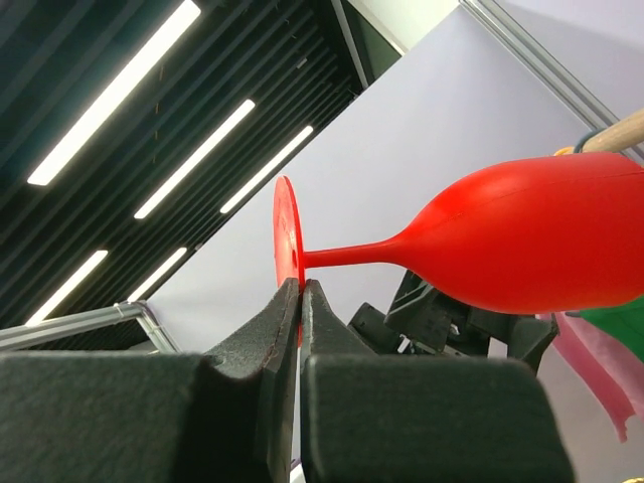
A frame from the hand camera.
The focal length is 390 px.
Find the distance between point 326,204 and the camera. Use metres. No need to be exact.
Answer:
approx. 0.87 m
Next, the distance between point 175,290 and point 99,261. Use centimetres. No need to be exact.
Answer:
approx. 238 cm
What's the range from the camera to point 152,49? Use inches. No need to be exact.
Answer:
approx. 69 in
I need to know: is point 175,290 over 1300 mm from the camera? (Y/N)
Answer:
N
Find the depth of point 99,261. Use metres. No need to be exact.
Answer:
approx. 2.95 m
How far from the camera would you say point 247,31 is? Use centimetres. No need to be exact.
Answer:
approx. 209 cm
